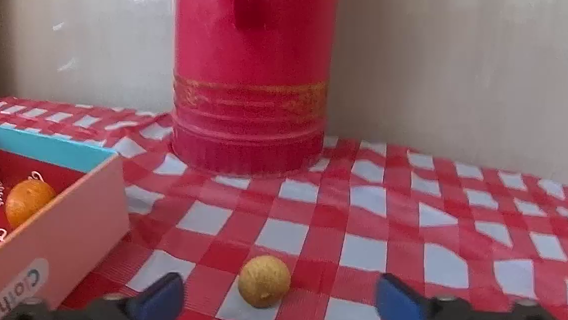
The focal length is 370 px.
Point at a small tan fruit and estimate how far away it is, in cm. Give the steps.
Pixel: (265, 282)
Edges: (246, 302), (281, 260)
Size in pixels = √((281 - 246)² + (302 - 260)²) = 55 px
True size ≈ 2.8 cm
Distance = focal length × true size / size in pixels = 370 × 2.8 / 55 = 18.8 cm
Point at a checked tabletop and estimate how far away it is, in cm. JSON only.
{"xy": [466, 232], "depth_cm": 25.3}
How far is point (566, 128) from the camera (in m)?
0.351
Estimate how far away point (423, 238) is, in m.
0.249
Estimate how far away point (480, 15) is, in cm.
33.1
